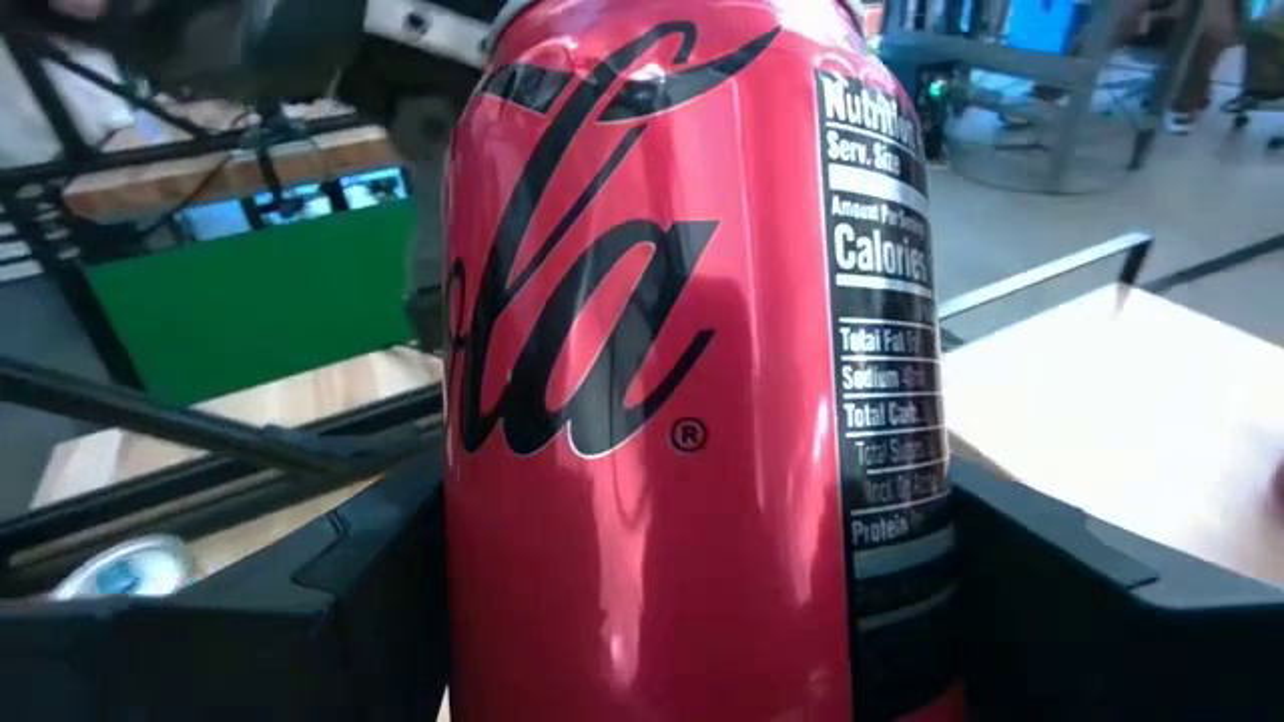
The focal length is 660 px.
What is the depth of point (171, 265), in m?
1.297
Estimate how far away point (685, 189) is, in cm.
6.7
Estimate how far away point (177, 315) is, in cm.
133.4
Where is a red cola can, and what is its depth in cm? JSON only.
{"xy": [703, 532], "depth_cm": 6.4}
